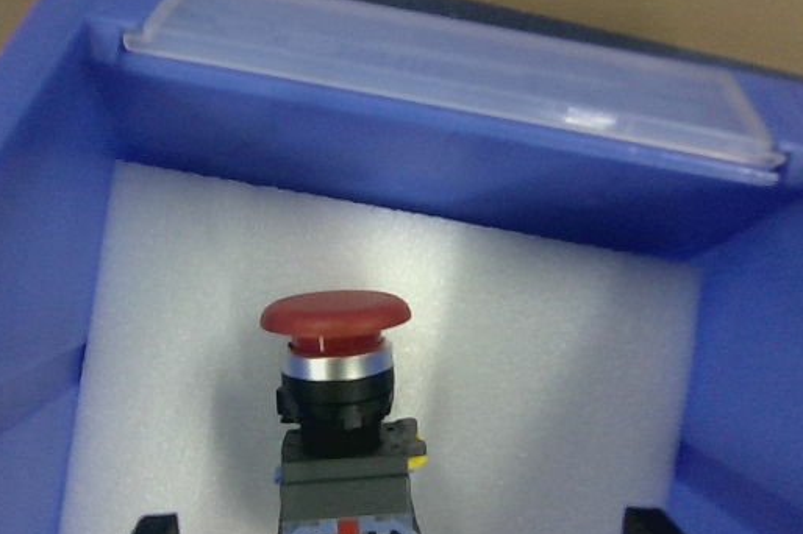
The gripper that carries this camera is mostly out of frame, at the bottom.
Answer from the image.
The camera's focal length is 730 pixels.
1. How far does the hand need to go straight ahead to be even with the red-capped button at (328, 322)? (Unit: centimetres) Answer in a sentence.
The axial distance from the jaws to the red-capped button at (328, 322) is 2.1cm.
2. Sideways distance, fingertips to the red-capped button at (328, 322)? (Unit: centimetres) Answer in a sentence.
For the fingers to line up with the red-capped button at (328, 322), the hand should shift 1.5cm left.
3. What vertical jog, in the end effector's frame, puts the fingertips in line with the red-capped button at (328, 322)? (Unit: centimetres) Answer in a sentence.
To line the gripper up with the red-capped button at (328, 322) in its own frame, it must move 4.2cm up.
